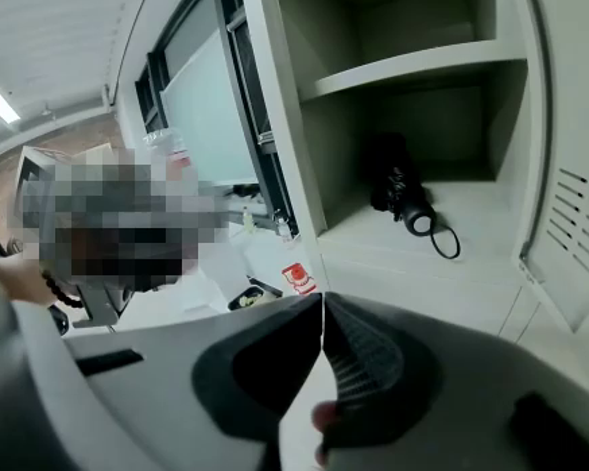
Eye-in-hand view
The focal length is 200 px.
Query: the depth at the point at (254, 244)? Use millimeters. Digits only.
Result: 1661
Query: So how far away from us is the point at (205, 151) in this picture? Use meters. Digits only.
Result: 1.97
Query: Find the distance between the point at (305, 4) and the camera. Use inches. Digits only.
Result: 8
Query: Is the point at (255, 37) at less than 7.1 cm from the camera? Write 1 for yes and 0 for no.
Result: 0
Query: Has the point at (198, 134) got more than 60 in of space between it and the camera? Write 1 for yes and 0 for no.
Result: 1
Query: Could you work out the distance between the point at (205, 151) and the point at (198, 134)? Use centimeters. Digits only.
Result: 20
